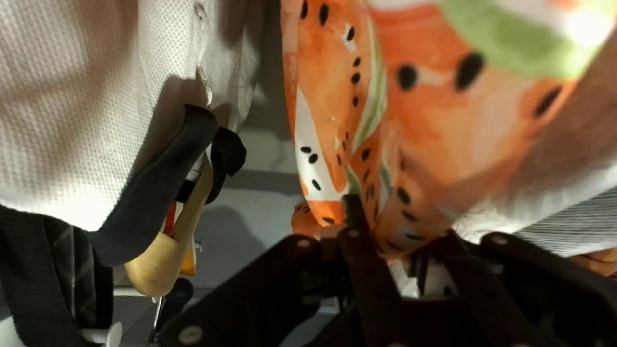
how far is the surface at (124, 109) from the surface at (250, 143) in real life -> 12.2 in
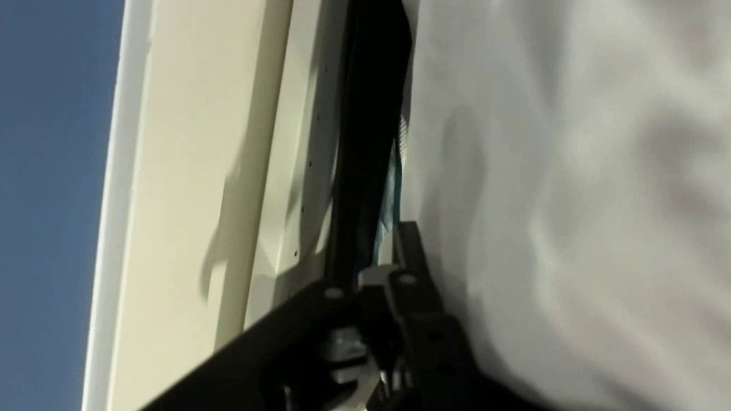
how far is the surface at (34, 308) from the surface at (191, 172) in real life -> 3.8 in
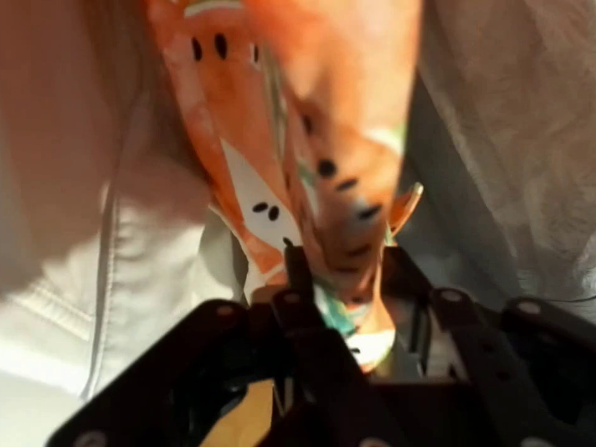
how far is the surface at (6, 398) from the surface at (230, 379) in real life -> 4.6 in
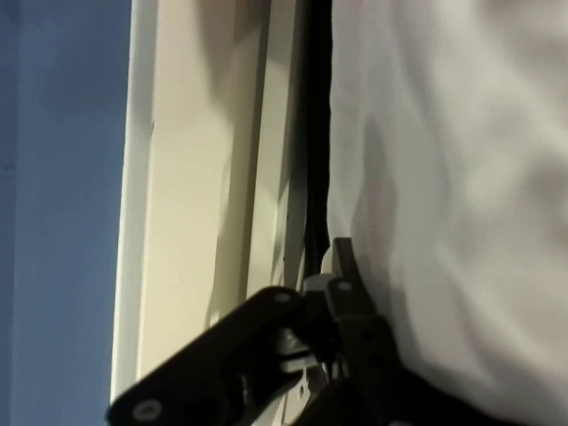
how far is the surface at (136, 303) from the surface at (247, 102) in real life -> 6.1 in
